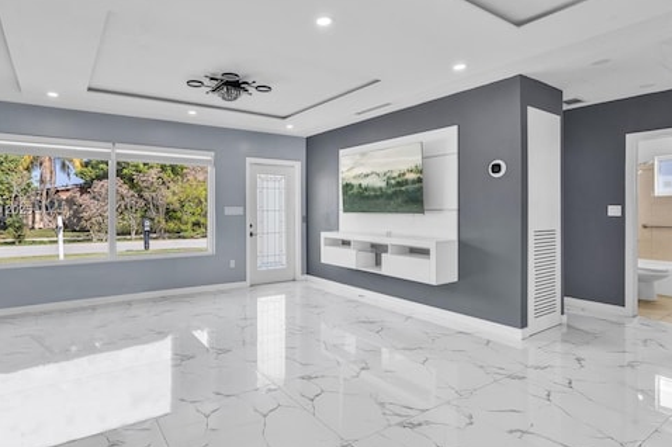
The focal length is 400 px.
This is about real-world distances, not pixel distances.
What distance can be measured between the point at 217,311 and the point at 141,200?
212 centimetres

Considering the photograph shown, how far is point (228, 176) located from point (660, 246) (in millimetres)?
6738

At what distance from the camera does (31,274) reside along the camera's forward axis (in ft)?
15.0

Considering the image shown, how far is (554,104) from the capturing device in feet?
14.4

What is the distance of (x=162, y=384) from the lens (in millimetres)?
2831

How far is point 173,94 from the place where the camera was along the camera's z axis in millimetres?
4554

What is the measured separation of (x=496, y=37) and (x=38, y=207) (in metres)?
5.38

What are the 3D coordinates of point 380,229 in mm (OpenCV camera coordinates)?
(571, 78, 5518)

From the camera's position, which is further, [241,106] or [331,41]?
[241,106]

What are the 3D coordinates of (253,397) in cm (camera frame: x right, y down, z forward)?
(-56, 115, 270)

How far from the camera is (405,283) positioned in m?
5.14

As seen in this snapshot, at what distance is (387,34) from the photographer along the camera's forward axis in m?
3.04

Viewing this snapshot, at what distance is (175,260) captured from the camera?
18.4 ft

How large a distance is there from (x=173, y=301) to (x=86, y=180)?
1977 millimetres

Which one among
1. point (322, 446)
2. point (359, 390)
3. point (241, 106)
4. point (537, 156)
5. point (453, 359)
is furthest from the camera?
point (241, 106)

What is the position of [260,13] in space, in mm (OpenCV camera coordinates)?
(-510, -1407, 2627)

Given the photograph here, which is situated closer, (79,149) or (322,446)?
(322,446)

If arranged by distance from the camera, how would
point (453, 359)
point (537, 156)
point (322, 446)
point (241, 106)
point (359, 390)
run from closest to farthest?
point (322, 446) < point (359, 390) < point (453, 359) < point (537, 156) < point (241, 106)

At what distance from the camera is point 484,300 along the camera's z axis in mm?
4307

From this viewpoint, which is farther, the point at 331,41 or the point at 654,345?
the point at 654,345

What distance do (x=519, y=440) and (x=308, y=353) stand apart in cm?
174

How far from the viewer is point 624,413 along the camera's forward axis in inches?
104

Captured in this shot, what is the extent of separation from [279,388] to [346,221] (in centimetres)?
347
